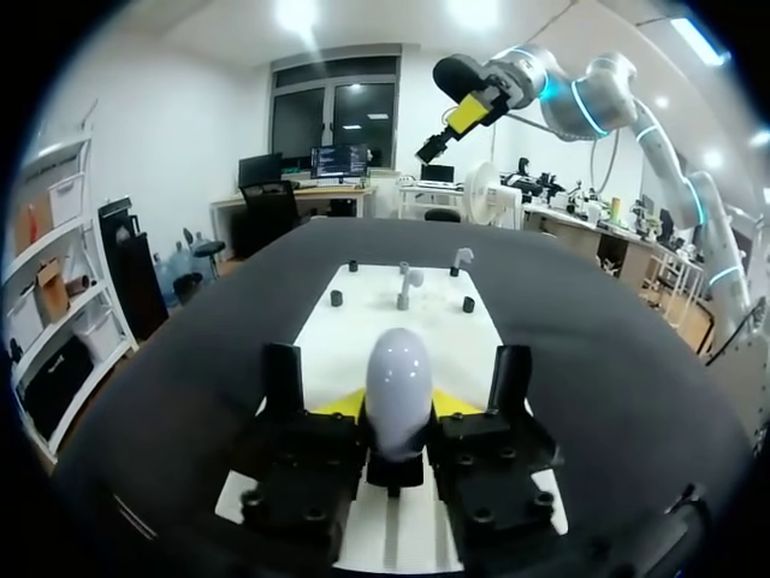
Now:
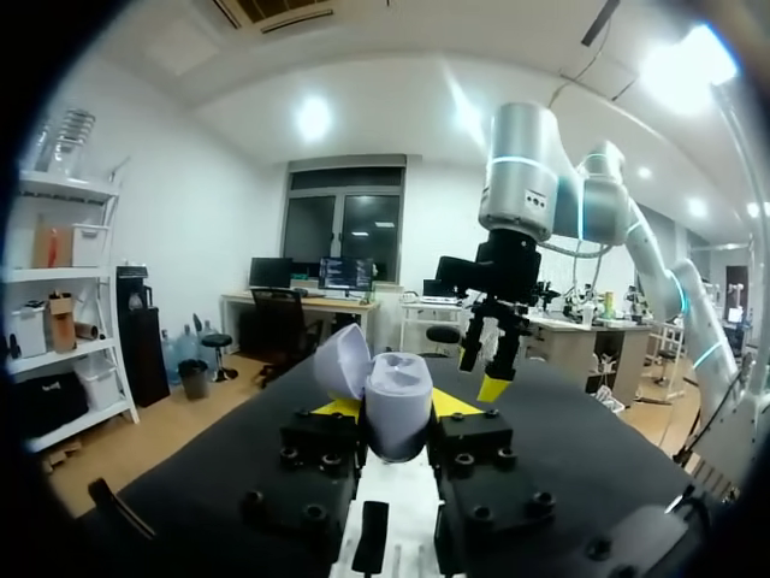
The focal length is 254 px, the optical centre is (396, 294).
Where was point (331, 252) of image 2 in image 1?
[322, 141]
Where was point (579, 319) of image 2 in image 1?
[584, 218]
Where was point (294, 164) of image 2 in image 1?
[277, 63]
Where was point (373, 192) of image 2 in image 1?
[366, 80]
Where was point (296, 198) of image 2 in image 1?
[282, 94]
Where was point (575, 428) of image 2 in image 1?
[605, 298]
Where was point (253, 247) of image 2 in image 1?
[239, 148]
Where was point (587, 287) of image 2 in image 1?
[592, 191]
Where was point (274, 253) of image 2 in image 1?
[262, 150]
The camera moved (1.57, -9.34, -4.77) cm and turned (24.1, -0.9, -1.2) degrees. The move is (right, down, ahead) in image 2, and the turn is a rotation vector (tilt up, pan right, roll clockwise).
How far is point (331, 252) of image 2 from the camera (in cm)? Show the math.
Match in image 1: (322, 141)
Lens distortion: too large to triangulate
Depth ~ 317.2 cm
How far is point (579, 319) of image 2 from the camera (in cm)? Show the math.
Match in image 1: (584, 218)
Lens distortion: too large to triangulate
Depth ~ 149.0 cm
